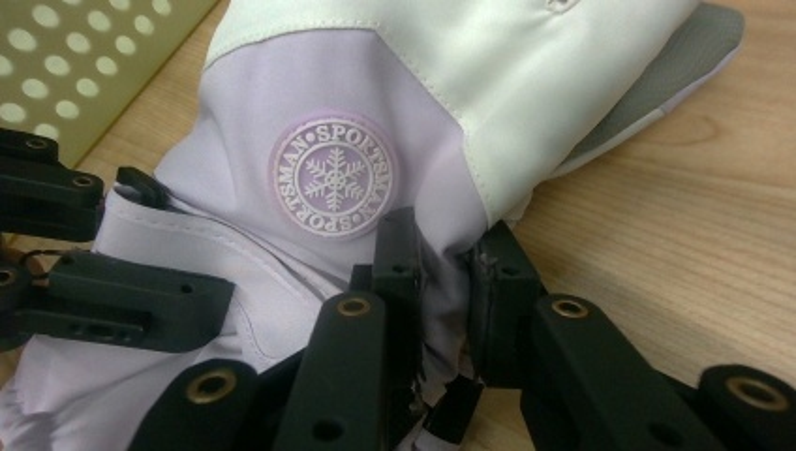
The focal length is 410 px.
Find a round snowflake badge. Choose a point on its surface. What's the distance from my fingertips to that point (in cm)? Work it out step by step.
Where the fingertips would meet: at (429, 249), depth ≈ 11.2 cm
Round snowflake badge: at (335, 175), depth ≈ 8.9 cm
Forward = object depth - fingertip depth = 8.9 - 11.2 = -2.3 cm
Right of the fingertips ≈ -2.2 cm
Down from the fingertips ≈ -1.7 cm
Total distance = √(forward² + right² + down²) = √((-2.3)² + (-2.2)² + (-1.7)²) = 3.6 cm
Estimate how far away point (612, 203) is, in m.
0.129
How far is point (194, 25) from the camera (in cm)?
24.0
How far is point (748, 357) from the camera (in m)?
0.104
